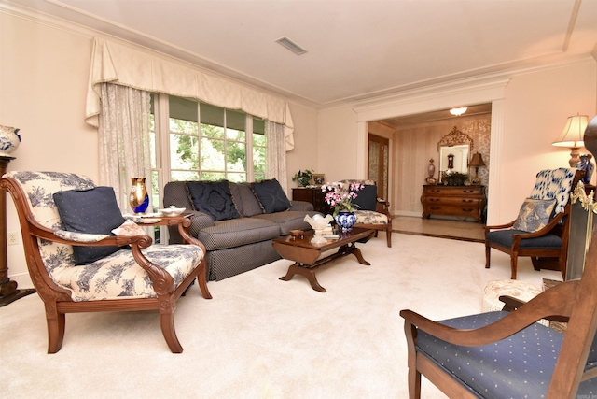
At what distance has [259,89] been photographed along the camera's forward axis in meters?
4.52

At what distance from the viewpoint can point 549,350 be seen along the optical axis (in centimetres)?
76

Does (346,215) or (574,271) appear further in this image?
(346,215)

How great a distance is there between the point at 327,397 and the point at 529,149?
436cm

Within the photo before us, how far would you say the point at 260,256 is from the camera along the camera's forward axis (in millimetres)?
2951

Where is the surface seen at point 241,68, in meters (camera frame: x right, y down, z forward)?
(-0.79, -1.79, 3.77)

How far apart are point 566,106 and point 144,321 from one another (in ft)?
17.3

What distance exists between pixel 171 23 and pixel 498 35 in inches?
134

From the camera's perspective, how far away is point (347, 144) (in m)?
5.50

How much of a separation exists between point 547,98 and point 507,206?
1.51m

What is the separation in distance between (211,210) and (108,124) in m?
1.37

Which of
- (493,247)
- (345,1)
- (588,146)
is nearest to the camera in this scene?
(588,146)

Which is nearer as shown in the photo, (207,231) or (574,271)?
(574,271)

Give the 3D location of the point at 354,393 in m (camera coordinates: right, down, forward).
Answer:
(0.24, 0.85, 1.20)

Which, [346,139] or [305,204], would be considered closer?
[305,204]

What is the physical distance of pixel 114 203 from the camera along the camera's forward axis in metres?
1.93

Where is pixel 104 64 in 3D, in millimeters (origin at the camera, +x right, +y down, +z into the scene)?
(-1968, -1366, 2787)

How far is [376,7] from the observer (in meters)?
2.42

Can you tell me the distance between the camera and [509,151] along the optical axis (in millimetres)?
3963

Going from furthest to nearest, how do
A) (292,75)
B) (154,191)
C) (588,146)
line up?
(292,75), (154,191), (588,146)

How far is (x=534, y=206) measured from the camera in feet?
9.18

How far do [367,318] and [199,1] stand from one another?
286cm

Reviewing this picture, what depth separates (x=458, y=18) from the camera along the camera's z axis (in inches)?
103
